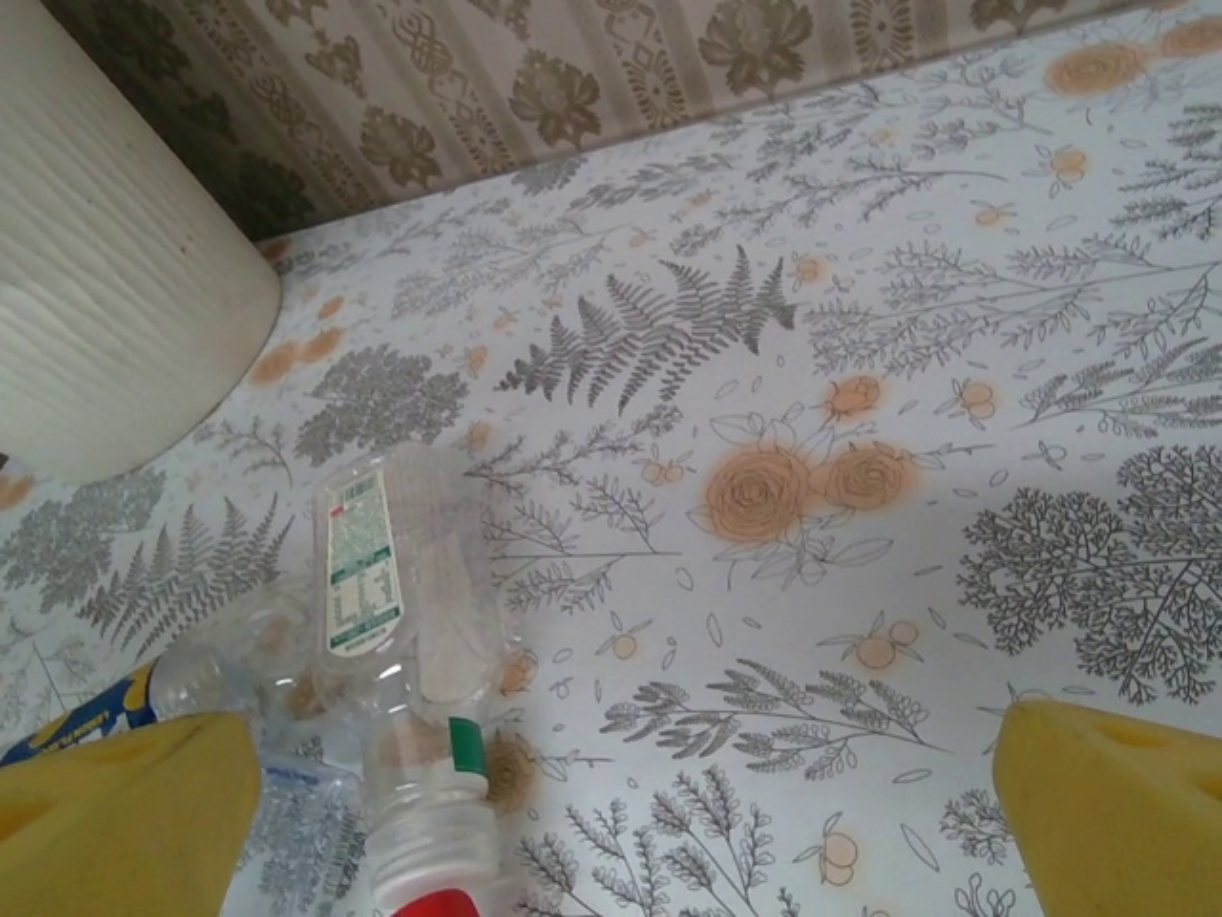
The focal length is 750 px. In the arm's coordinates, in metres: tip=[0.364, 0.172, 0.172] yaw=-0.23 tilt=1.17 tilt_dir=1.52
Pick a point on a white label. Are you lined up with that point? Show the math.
White label: pixel (363, 574)
Going straight down, the gripper lands at: (853, 915)
Offset right in the picture ≈ -0.140 m
Offset up in the picture ≈ 0.109 m
Picture right, in the arm's axes = (cos(yaw), sin(yaw)) = (cos(-0.23), sin(-0.23)) = (0.974, -0.228)
Picture up, in the arm's axes = (-sin(yaw), cos(yaw)) = (0.228, 0.974)
Move = offset right × picture right + offset up × picture up = -0.140 × (0.974, -0.228) + 0.109 × (0.228, 0.974) = (-0.112, 0.138) m
New position = tip + move = (0.364, 0.172) + (-0.112, 0.138) = (0.252, 0.310) m
Length of the move = √((-0.112)² + 0.138²) = 0.178 m
Lined up (within 0.02 m)? 0.178 ≥ 0.02, so no
